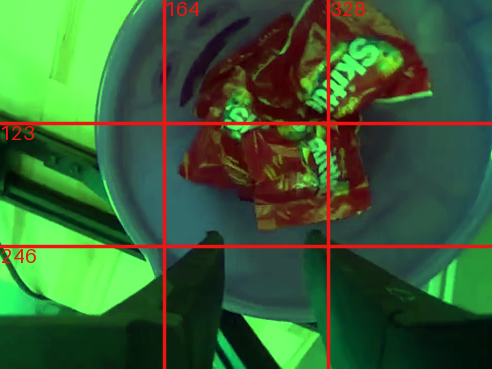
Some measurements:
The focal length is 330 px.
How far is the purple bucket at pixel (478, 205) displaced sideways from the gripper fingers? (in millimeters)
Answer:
Roughly 89 mm right for the purple bucket at pixel (478, 205).
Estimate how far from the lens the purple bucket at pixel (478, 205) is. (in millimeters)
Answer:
Maybe 134 mm.
